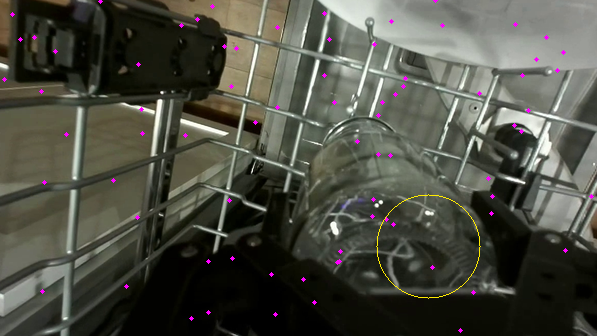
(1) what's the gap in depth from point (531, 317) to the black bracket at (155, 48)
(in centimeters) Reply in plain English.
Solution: Along the optical axis, the black bracket at (155, 48) is offset behind point (531, 317) by 14.0 cm.
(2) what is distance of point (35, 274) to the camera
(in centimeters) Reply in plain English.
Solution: Relative to the camera, point (35, 274) sits at a depth of 28.9 cm.
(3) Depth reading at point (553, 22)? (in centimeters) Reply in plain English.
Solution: Point (553, 22) appears at a camera distance of 20.0 cm.
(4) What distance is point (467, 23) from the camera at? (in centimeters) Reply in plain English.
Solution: Looking through the camera, point (467, 23) is about 23.9 cm away.
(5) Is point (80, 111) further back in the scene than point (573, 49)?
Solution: no
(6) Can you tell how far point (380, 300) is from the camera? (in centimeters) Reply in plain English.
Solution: Point (380, 300) lies at roughly 9.2 cm from the camera.
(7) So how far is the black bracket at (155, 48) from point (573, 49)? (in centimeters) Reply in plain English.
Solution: Going straight from the black bracket at (155, 48) to point (573, 49) covers 23.6 cm.
